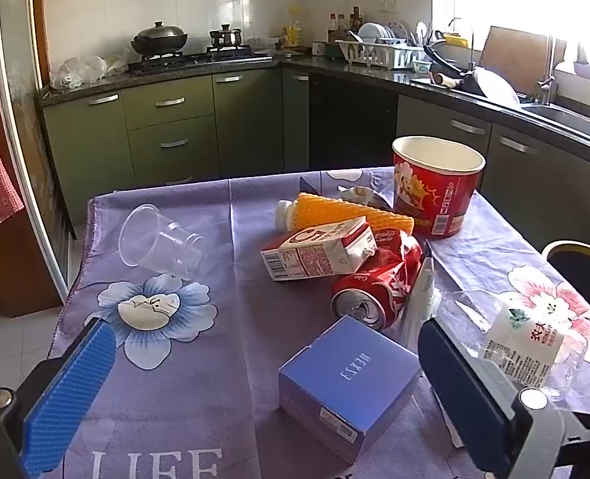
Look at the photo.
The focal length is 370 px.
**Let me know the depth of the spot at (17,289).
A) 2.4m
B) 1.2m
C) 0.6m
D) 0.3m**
B)

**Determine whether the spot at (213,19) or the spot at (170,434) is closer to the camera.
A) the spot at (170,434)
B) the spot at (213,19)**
A)

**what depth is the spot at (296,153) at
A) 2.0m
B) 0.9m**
A)

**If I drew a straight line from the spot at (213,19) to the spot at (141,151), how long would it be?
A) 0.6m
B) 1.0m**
B)

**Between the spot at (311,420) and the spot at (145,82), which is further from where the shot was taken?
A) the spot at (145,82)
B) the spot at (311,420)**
A)

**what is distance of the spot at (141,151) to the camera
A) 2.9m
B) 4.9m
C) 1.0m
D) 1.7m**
D)

